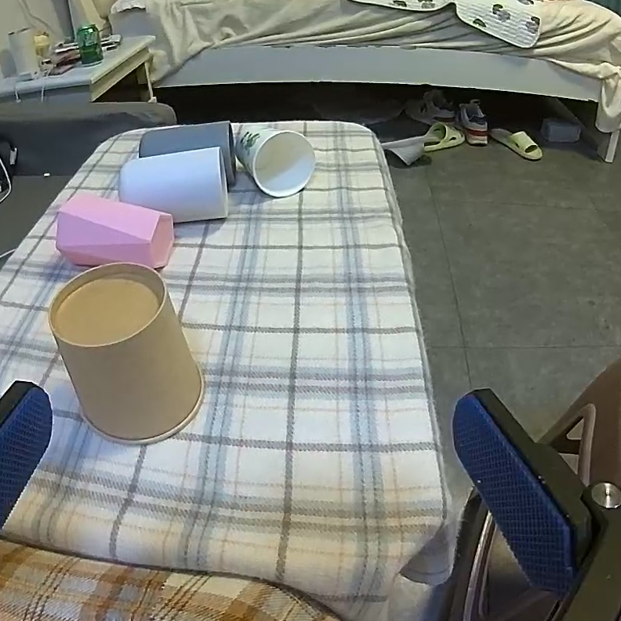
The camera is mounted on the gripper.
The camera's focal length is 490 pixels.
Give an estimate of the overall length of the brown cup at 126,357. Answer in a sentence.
Measured along its longest side, the brown cup at 126,357 is about 118 mm.
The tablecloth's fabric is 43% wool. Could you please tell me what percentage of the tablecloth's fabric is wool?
The tablecloth's fabric is 43% wool.
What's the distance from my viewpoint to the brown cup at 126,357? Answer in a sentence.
The distance between the lens and the brown cup at 126,357 is 253 mm.
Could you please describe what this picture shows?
Several bins or cup-shaped containers sit on a table covered with a plaid cloth, with a bed, a side table and some footwear on the floor in the background.
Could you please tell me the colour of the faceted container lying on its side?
The faceted container is pink.
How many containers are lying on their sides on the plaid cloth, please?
There are four containers lying on their sides.
